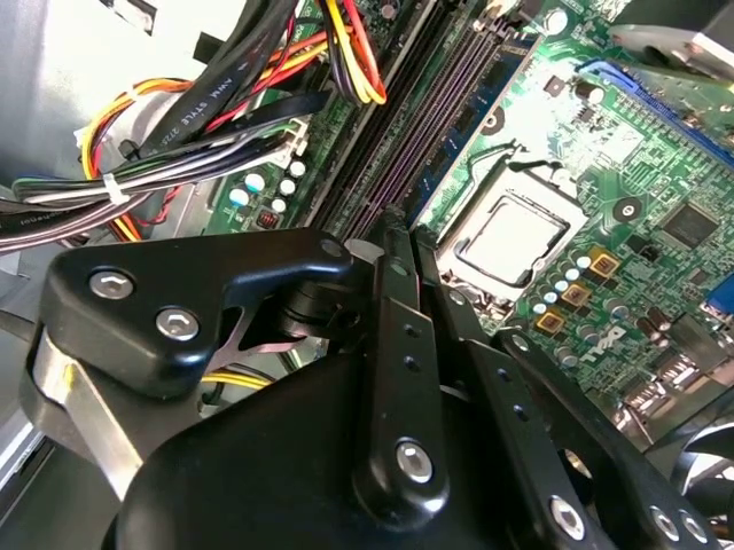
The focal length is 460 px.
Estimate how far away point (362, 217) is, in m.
0.192
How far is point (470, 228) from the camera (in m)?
0.194
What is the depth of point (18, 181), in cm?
12.4
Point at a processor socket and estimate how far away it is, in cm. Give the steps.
Pixel: (518, 222)
Opposite edges: (464, 282), (550, 183)
Span in pixels = sqrt((550 - 464)^2 + (282 - 183)^2) = 131 px
Actual span ≈ 5.5 cm
Distance = focal length * actual span / span in pixels = 460 * 5.5 / 131 = 19.3 cm
